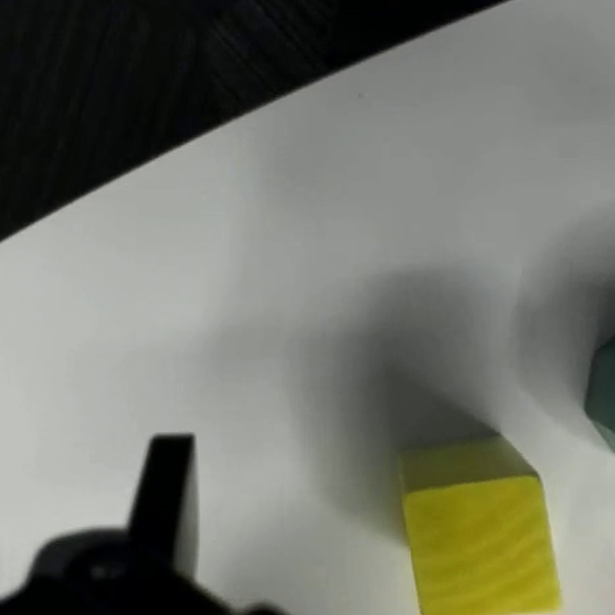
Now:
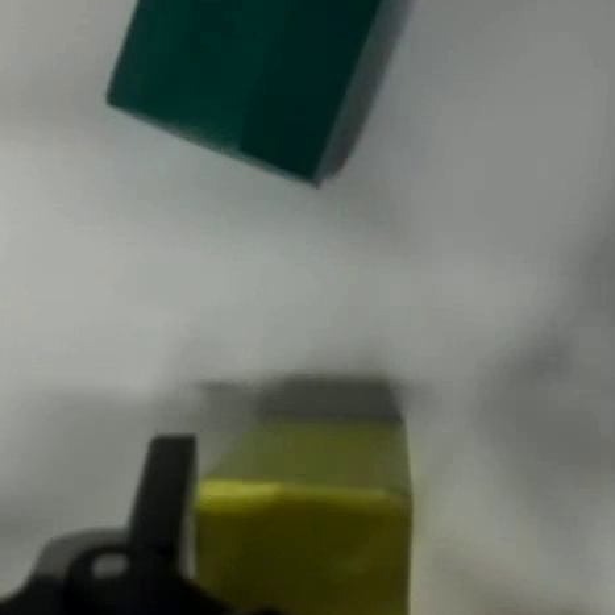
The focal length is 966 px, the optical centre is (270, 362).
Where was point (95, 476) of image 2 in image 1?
[335, 544]
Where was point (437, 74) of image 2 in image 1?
[521, 210]
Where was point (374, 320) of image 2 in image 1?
[515, 388]
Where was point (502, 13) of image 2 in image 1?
[557, 160]
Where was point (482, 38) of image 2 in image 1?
[547, 180]
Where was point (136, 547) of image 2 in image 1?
on the gripper
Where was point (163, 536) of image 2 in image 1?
on the gripper
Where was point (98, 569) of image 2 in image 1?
on the gripper
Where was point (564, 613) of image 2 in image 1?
out of view
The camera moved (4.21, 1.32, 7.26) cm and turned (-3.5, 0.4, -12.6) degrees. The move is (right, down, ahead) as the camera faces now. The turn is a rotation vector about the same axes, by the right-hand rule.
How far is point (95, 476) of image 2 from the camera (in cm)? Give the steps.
Same point in image 1: (335, 544)
Lens distortion: small
Corrected for the turn = (335, 544) rotated by (3.5, -0.4, 12.6) degrees = (293, 493)
Disparity in x = 293 - 95 = 198 px
Pixels from centre = 293 - 270 = 23 px
Depth = (focal length * move right - pixels from centre * move ahead) / disparity = (966 * 4.21 - 23 * 7.26) / 198 = (4066.86 - 166.98) / 198 = 3899.88 / 198 = 19.7 cm
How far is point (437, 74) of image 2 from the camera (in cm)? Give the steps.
Same point in image 1: (521, 210)
Lens distortion: small
Corrected for the turn = (521, 210) rotated by (3.5, -0.4, 12.6) degrees = (550, 208)
Disparity in y = 208 - 74 = 134 px
Pixels from centre = 208 - 362 = -154 px
Depth = (focal length * move down - pixels from centre * move ahead) / disparity = (966 * 1.32 - (-154) * 7.26) / 134 = (1275.12 - (-1118.04)) / 134 = 2393.16 / 134 = 17.9 cm
